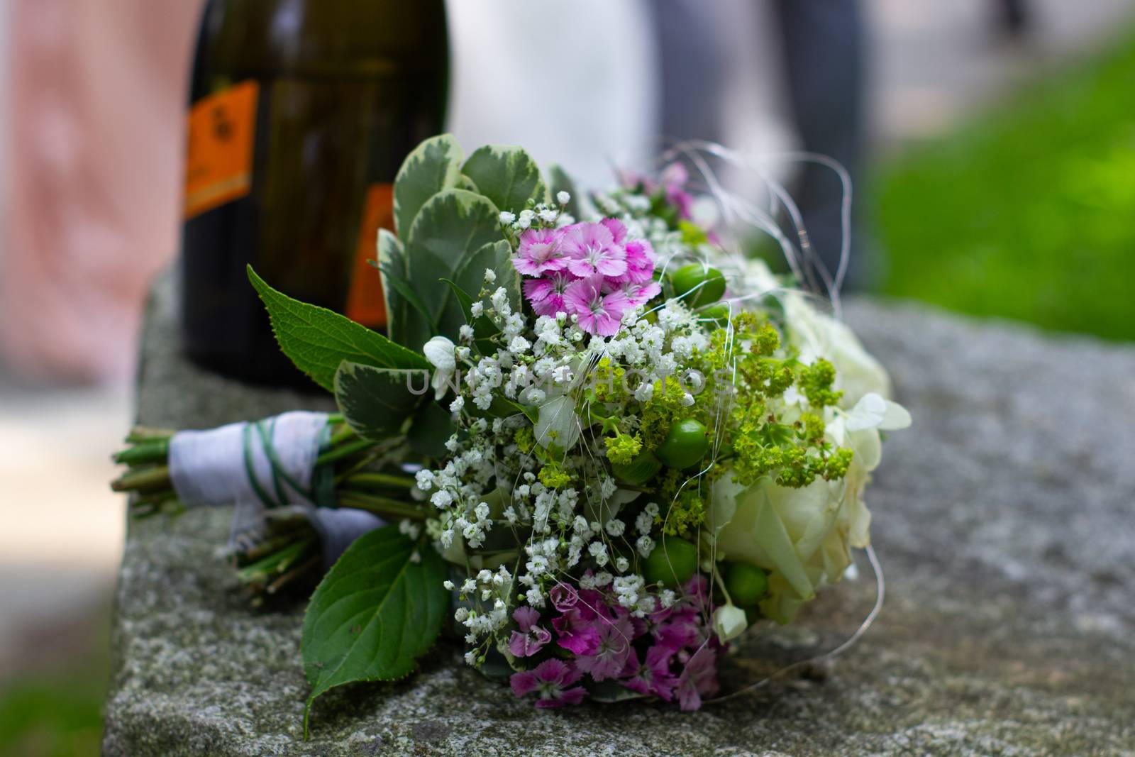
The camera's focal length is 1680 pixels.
Q1. Ignore everything else; how wide is the serrated green leaf at 374,614?
A1. 0.042 m

Q2. How far into the scene is the wedding bouquet at 555,442, counting from the camera?
A2. 0.531 m

Q3. Measure the wedding bouquet at 555,442 for me, longest side.
A3. 0.258 m

